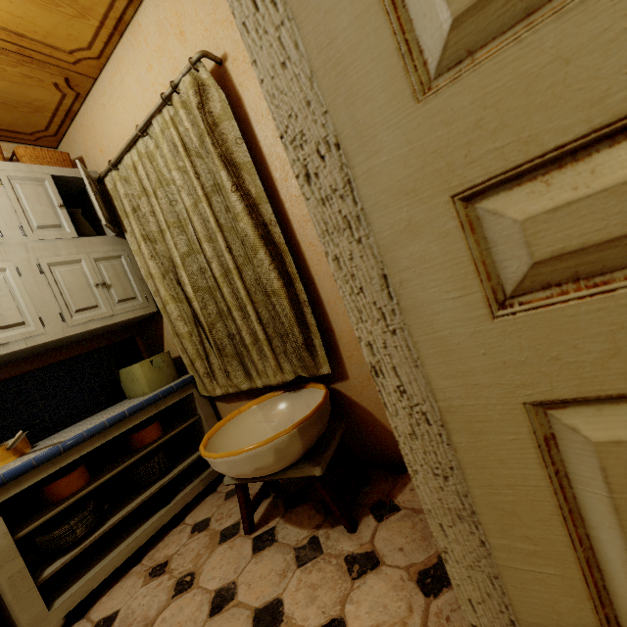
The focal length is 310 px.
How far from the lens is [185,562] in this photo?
1.63 metres

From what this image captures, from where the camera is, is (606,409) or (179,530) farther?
(179,530)

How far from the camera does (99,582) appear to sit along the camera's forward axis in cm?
161

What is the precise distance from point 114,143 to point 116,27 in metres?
0.65

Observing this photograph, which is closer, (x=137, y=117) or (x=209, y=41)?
(x=209, y=41)

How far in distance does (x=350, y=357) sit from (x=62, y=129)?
2806mm

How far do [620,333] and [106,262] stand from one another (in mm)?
2623

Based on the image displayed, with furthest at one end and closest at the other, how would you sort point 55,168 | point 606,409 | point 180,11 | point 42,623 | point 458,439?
1. point 55,168
2. point 180,11
3. point 42,623
4. point 458,439
5. point 606,409

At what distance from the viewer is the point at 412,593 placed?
3.48 feet

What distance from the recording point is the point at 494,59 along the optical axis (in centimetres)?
43

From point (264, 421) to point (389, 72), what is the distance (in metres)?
1.78

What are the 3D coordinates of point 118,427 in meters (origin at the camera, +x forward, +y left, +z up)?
(1.86, 1.16, -0.68)

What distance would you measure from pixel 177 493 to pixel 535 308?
2.38 m

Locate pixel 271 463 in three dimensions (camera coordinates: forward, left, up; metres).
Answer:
(1.33, 0.18, -0.64)

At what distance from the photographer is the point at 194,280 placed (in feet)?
6.44

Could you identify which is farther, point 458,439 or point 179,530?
point 179,530

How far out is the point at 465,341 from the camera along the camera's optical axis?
0.55 metres

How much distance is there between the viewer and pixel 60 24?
1.71m

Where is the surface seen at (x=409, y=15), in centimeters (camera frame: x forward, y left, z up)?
(48, -15, 46)

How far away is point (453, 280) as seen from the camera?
534 mm

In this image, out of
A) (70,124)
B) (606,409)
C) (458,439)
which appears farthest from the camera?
(70,124)

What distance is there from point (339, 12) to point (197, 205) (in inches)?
60.4

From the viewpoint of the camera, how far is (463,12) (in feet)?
1.43
